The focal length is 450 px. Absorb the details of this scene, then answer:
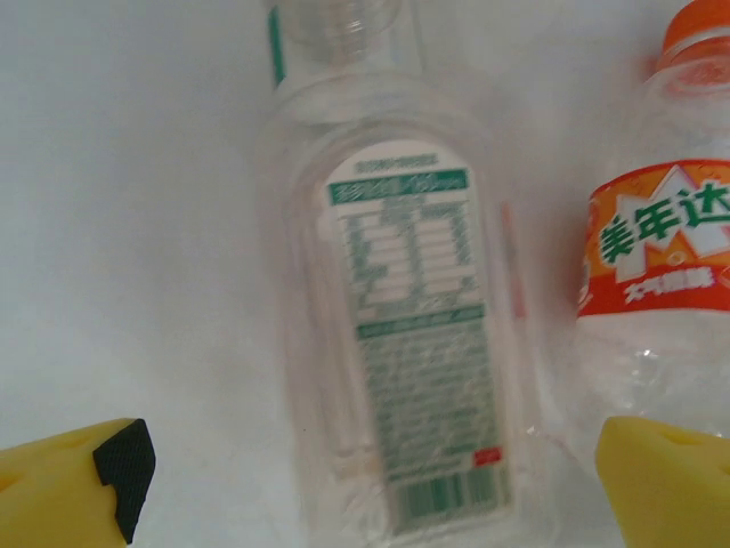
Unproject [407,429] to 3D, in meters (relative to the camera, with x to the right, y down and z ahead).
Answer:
(0.008, 0.031, 0.088)

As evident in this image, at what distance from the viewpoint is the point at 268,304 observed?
0.141 meters

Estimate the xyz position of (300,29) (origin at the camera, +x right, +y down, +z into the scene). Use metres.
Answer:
(-0.016, -0.058, 0.107)

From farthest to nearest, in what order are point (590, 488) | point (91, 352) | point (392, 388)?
1. point (590, 488)
2. point (91, 352)
3. point (392, 388)

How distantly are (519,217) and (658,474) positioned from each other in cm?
9.7

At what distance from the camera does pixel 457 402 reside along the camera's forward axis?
8.9 centimetres

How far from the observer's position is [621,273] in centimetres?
12.3

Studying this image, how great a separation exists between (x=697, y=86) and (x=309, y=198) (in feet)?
0.417

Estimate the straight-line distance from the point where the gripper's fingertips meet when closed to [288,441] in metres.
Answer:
0.056

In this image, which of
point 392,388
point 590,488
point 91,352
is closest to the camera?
point 392,388

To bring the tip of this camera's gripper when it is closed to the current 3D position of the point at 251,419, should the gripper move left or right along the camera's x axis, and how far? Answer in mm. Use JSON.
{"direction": "left", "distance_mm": 37}

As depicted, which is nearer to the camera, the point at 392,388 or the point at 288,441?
the point at 392,388

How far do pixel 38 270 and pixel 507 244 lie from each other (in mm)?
148

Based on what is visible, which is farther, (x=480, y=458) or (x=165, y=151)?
(x=165, y=151)

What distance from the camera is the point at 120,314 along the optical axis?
0.134 metres

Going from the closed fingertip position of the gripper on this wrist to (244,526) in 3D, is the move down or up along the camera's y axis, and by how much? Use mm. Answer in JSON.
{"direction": "down", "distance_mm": 43}

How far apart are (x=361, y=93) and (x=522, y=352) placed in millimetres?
103

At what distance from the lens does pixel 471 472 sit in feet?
0.293

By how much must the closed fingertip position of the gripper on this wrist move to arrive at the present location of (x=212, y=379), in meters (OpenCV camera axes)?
(-0.049, -0.002, 0.044)

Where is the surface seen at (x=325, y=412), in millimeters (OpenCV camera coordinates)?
(-8, 30, 95)

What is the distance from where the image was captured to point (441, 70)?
0.154 m

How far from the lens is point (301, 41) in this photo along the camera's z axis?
10.6 centimetres

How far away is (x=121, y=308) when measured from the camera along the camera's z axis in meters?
0.134

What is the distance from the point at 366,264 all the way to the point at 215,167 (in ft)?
0.255

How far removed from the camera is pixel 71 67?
0.136 meters

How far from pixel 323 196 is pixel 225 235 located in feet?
0.205

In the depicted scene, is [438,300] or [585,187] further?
[585,187]
